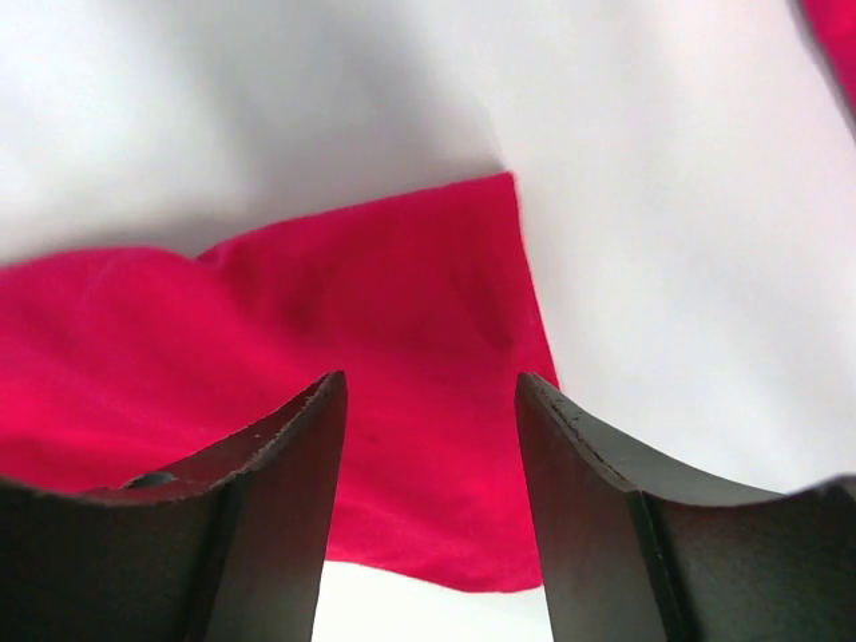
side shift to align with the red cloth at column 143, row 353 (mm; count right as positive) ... -99
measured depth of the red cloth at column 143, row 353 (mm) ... 179
